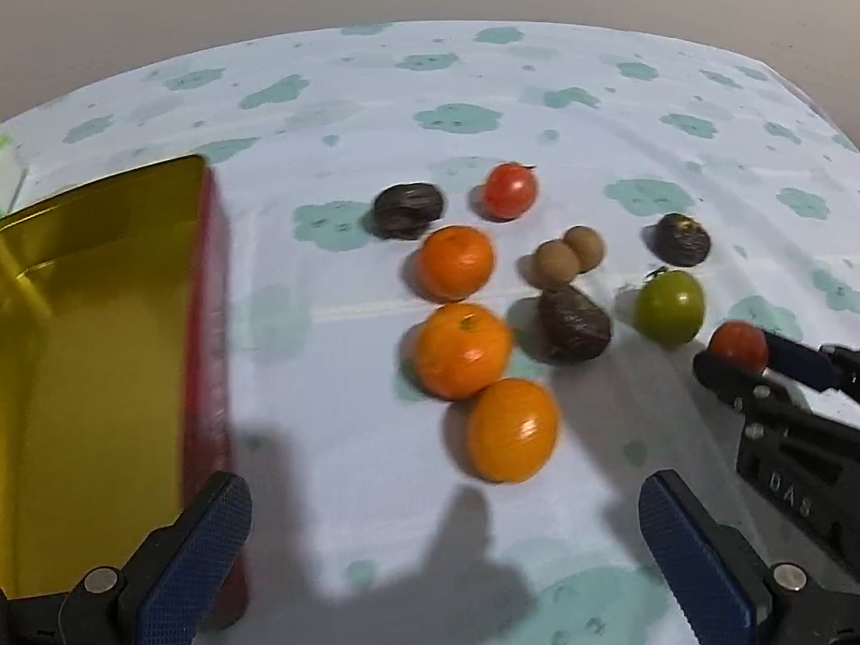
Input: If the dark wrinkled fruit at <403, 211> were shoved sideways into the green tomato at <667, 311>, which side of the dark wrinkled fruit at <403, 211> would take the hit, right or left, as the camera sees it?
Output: right
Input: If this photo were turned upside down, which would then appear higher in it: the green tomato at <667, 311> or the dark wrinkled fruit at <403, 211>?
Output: the green tomato
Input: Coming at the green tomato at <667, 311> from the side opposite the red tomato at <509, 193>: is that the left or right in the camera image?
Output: right
